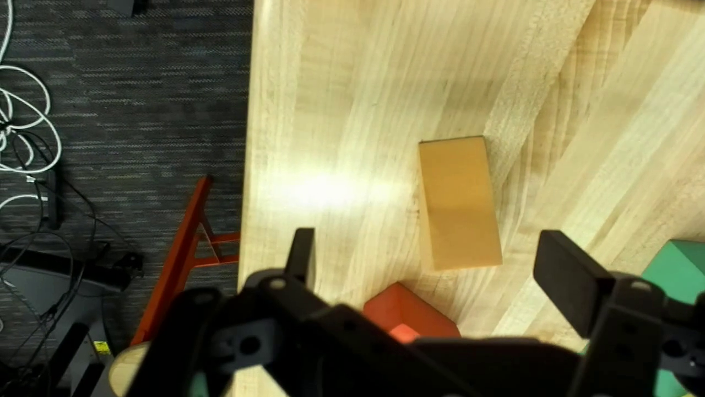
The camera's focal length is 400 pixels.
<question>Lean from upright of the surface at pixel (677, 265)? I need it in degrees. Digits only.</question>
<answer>6</answer>
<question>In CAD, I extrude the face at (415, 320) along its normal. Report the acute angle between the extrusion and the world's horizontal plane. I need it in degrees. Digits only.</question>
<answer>0</answer>
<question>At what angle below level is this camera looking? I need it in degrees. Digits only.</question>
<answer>55</answer>
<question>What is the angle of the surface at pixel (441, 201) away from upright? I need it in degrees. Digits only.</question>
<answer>47</answer>
